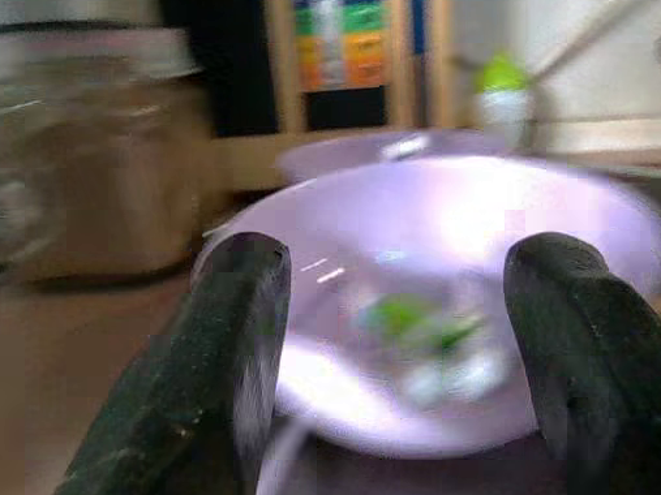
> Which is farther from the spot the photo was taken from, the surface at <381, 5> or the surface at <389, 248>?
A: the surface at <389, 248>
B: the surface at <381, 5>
B
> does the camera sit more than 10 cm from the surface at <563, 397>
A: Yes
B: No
B
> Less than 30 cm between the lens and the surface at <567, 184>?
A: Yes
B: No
A
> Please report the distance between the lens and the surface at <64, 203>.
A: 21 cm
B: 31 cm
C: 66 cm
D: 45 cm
B
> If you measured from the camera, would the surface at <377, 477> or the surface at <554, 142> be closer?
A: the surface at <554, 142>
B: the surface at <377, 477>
B
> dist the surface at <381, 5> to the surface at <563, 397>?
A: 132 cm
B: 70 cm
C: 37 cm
C
